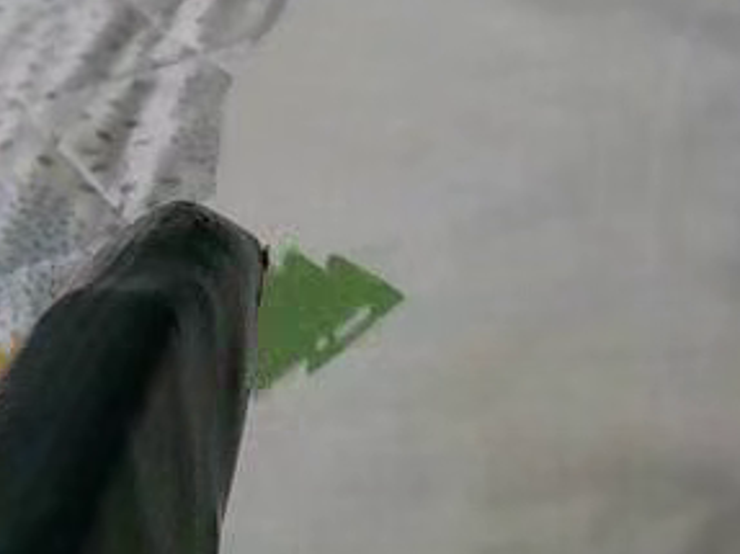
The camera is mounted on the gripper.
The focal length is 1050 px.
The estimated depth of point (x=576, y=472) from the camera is 17.7 cm.
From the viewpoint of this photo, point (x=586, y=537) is 17.2 cm away.
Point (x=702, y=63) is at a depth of 22.9 cm.
